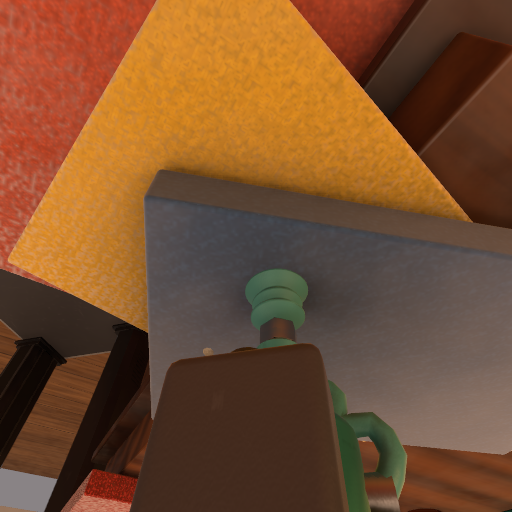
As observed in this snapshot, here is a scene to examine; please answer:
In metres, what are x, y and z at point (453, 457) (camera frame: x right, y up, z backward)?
(0.188, -0.192, -0.323)

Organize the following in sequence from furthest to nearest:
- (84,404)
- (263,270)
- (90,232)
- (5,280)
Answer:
1. (84,404)
2. (5,280)
3. (90,232)
4. (263,270)

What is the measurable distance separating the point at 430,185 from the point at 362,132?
36 mm

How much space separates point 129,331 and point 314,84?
101.0 centimetres

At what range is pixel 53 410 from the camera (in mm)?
1913

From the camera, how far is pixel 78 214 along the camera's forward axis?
5.61 inches

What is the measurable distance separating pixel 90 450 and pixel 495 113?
906 millimetres

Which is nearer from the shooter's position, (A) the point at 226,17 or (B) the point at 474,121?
(A) the point at 226,17

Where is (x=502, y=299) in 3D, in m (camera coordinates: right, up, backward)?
(0.098, -0.017, -0.135)

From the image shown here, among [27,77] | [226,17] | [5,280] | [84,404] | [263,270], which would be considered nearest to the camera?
[226,17]

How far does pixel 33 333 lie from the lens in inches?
41.66

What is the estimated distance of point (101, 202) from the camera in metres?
0.138

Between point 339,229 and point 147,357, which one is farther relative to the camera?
point 147,357

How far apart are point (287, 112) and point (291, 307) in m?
0.067

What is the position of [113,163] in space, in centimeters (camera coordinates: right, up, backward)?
(-5.4, 3.5, -12.8)

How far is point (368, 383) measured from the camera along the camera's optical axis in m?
0.177

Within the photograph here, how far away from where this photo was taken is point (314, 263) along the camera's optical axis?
4.92 inches

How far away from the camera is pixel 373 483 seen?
7.6 centimetres

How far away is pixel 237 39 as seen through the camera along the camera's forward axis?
10.1 cm

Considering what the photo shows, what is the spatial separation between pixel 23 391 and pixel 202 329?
3.665 feet

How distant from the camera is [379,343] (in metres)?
0.155

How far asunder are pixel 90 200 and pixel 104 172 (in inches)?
0.61

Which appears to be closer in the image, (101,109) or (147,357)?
(101,109)
